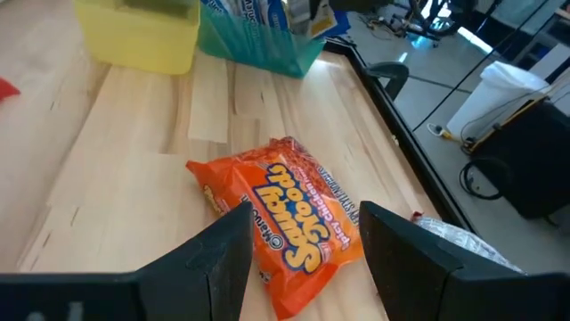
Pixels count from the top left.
How far should you strafe to line up with the orange-red packet located at 273,176 in centimetres? A rough figure will do. Reply in plain English.
Answer:
Approximately 2 cm left.
How far should you strafe to line up with the translucent yellow plastic bin located at 139,38 in centimetres? A rough figure will do. Reply in plain English.
Answer:
Approximately 17 cm left.
How far should you strafe to line up with the teal bin located at 244,41 in centimetres? A rough figure will do. Reply in plain English.
Answer:
Approximately 7 cm left.
The teal bin located at 244,41 - up or down from the gripper's centerline in the wrist image? Reply in plain English.
Answer:
Up, in the camera frame.
Forward distance along the gripper's axis, fingertips to the teal bin located at 244,41 in centimetres? A rough figure will do. Reply in plain English.
Answer:
Still 35 cm.
How much up-down offset separates the translucent yellow plastic bin located at 139,38 from the TCP's approach line in the tool frame in centimetres? A rough figure will do. Reply in plain English.
Answer:
Offset is 7 cm up.
What is the remaining forward travel for the fingers to reach the orange-red packet located at 273,176 in centimetres? A rough figure will do. Reply in plain English.
Answer:
Approximately 12 cm.
